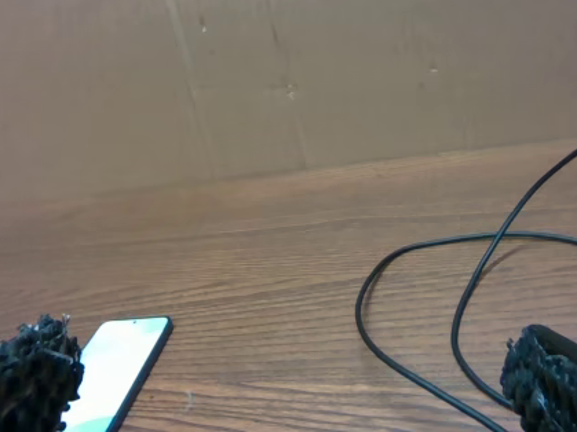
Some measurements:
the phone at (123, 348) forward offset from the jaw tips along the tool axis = 214 millimeters.
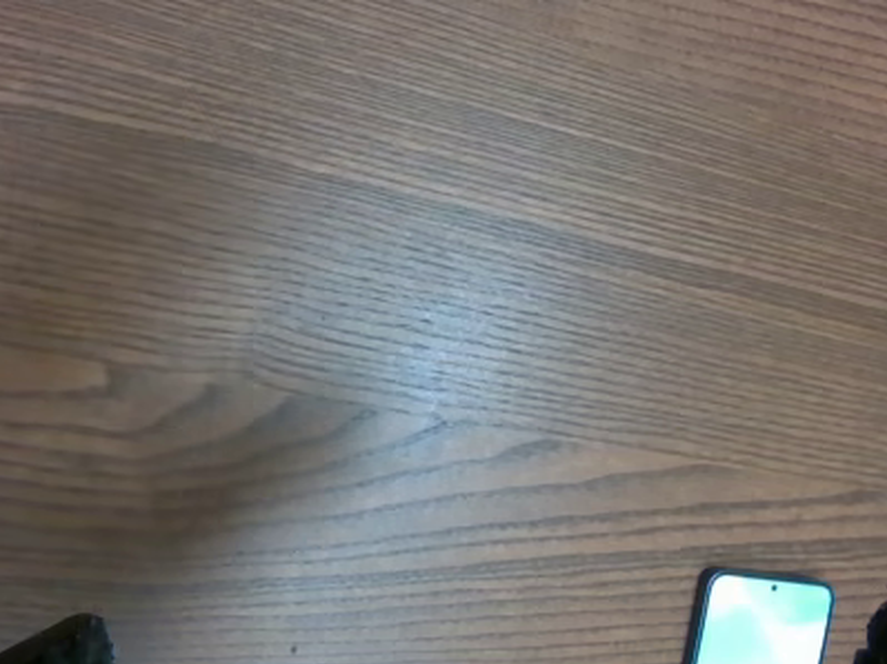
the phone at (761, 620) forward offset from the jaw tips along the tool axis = 200 millimeters.
